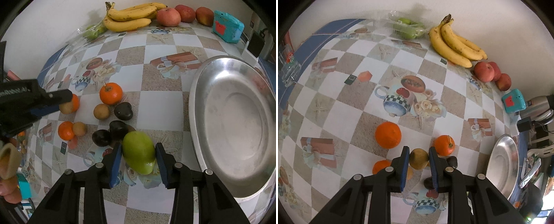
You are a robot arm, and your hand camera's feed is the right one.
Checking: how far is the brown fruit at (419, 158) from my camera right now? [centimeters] Depth: 11.0 cm.
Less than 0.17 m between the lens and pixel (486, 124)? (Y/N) N.
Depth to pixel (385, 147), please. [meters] About 0.147 m.
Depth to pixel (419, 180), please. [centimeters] 16.2 cm, roughly.
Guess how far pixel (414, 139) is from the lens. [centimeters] The depth is 18.1 cm.
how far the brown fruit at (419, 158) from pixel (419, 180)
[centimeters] Approximately 8.0 cm.
